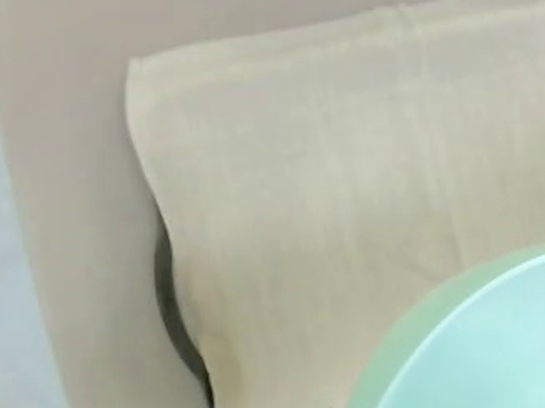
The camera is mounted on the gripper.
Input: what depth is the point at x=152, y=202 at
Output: 17.0 inches
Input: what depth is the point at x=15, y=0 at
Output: 16.9 inches
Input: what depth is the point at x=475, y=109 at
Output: 16.9 inches
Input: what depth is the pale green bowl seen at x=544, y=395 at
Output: 6.0 inches
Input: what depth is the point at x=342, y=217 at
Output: 17.0 inches
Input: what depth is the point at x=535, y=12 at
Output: 17.3 inches
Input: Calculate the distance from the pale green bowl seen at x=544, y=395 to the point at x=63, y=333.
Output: 14.3 inches
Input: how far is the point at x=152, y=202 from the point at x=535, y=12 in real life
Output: 13.1 inches
